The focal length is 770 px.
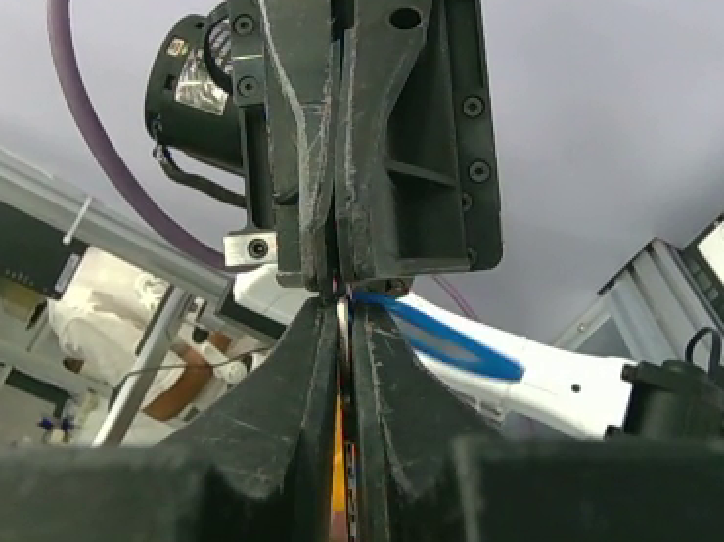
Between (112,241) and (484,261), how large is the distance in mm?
641

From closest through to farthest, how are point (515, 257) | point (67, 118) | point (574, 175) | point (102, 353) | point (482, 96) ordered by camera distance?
point (482, 96) < point (67, 118) < point (574, 175) < point (515, 257) < point (102, 353)

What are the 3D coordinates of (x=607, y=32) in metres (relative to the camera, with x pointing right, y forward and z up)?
(0.227, 0.697, 0.220)

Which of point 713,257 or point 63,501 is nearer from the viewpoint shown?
point 63,501

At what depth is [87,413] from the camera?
298.6 centimetres

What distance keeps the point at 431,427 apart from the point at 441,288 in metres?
0.793

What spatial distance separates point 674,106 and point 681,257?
0.534ft

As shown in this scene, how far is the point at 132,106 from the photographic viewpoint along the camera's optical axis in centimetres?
72.0

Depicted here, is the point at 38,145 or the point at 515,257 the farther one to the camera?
the point at 515,257

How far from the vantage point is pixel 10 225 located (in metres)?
0.906

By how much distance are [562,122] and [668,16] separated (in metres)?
0.135

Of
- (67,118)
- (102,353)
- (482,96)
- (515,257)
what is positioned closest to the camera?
(482,96)

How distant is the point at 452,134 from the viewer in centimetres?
20.6

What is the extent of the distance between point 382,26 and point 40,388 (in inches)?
129.08

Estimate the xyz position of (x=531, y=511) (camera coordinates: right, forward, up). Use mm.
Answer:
(7, 34, -10)

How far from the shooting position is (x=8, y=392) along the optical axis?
306.7 centimetres

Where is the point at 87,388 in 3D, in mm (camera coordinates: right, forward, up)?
(-1107, 3133, -470)

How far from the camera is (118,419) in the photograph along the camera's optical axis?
3.194ft

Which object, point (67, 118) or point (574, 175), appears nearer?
point (67, 118)

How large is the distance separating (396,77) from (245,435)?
0.112 m

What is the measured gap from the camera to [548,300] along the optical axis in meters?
0.888

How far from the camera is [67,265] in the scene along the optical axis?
941 mm

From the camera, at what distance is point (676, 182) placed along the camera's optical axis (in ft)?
2.615
